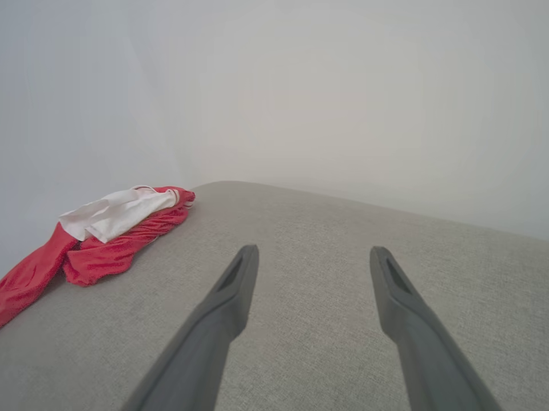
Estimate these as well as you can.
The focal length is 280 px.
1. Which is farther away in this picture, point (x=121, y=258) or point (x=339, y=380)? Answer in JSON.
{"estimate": "point (x=121, y=258)"}
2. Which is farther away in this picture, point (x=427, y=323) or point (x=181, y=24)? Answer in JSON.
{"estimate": "point (x=181, y=24)"}
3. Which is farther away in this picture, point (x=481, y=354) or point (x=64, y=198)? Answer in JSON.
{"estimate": "point (x=64, y=198)"}
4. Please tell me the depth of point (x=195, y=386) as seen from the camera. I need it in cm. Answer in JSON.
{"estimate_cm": 6.5}
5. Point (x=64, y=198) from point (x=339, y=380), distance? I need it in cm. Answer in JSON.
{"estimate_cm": 93.6}
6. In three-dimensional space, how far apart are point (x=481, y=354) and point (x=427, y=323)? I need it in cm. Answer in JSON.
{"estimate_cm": 19.5}
